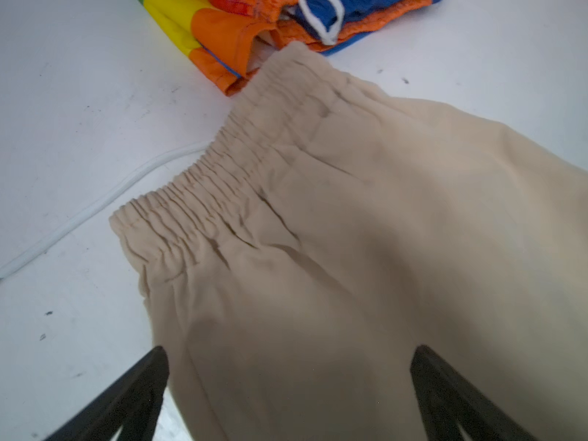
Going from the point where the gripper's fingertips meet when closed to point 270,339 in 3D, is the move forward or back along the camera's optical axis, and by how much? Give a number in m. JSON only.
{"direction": "forward", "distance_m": 0.037}

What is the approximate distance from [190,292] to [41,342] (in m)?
0.089

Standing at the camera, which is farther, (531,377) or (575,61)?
(575,61)

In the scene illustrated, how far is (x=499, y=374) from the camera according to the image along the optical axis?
135 mm

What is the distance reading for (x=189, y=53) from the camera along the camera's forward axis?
7.43 inches

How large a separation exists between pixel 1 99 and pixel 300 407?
28.1cm

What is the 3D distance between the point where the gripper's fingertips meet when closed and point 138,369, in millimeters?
51

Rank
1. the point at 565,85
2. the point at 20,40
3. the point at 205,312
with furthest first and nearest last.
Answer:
the point at 565,85 → the point at 20,40 → the point at 205,312

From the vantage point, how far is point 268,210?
14.4cm

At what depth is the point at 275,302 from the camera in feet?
0.445

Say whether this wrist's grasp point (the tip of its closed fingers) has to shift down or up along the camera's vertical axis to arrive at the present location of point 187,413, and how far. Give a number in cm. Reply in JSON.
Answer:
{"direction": "down", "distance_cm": 3.8}

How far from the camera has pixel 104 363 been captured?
0.136 metres

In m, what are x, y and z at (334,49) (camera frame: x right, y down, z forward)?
(0.036, -0.144, 0.220)

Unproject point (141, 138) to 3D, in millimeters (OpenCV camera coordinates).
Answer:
(-111, -56, 178)

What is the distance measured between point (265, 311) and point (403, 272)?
0.267 ft

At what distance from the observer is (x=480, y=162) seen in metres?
0.166

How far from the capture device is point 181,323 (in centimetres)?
12.8

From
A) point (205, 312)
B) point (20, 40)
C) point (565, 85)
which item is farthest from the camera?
point (565, 85)

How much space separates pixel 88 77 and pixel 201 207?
6.15 inches

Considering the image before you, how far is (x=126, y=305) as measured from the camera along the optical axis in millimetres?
145

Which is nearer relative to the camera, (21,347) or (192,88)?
(21,347)

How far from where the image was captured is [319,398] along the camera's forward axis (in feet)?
0.420

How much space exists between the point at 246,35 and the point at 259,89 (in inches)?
1.76

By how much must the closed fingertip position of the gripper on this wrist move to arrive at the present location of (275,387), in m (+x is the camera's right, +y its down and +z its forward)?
(-0.007, 0.031, 0.032)

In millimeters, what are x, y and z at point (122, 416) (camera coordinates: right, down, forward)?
(-48, 52, 70)

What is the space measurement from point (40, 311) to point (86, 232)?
1.81 inches

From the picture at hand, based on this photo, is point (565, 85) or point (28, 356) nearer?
point (28, 356)
